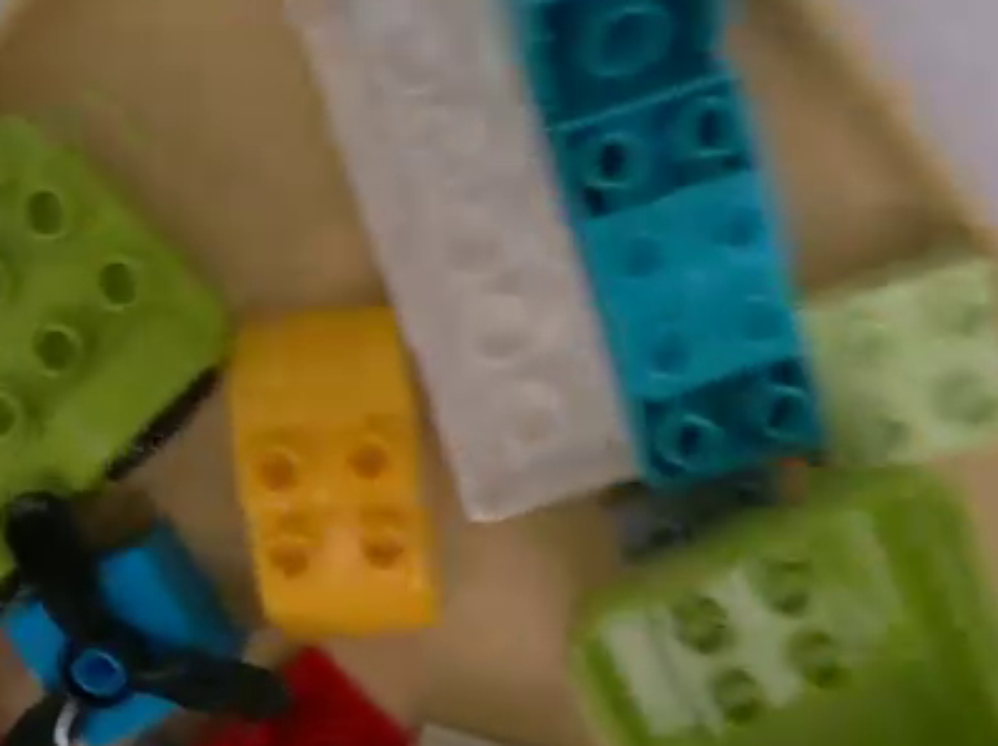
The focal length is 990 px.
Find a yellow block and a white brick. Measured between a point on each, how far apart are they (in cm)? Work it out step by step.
Yellow block: pixel (330, 470), depth ~ 17.6 cm
White brick: pixel (468, 217), depth ~ 17.2 cm
Offset in the image plane ~ 5.1 cm
Depth offset = 17.6 - 17.2 = 0.4 cm
Straight-line distance = sqrt(offset in the image plane**2 + depth offset**2) = sqrt(5.1**2 + 0.4**2) = 5.1 cm
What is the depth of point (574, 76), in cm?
15.9
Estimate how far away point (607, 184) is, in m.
0.16
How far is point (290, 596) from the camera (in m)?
0.18
